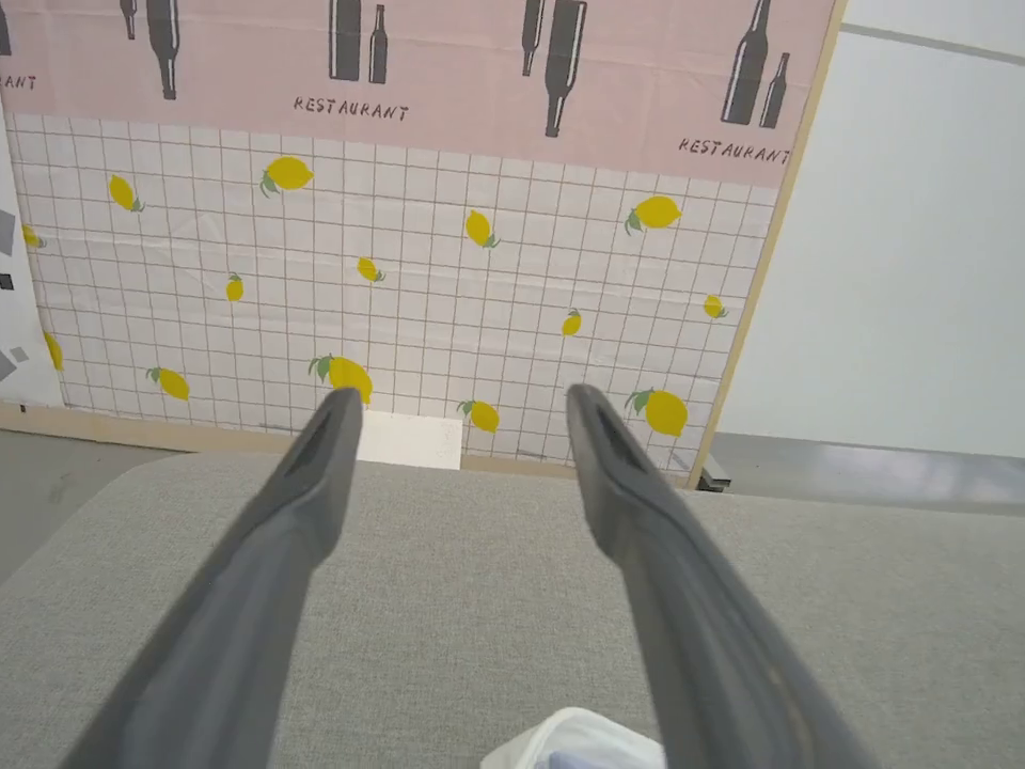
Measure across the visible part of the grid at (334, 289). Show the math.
True size ≈ 125.3 cm
Endpoints: (33, 256), (733, 333)
Apparent size = √((733 − 33)² + (333 − 256)²) = 704 px
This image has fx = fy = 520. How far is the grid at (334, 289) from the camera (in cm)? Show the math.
Distance = focal length × true size / apparent size = 520 × 125.3 / 704 = 92.6 cm
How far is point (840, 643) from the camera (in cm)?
31.7
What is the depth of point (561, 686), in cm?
28.2
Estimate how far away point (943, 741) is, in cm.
25.9
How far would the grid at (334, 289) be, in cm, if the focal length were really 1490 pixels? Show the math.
Distance = focal length × true size / apparent size = 1490 × 125.3 / 704 = 265.2 cm
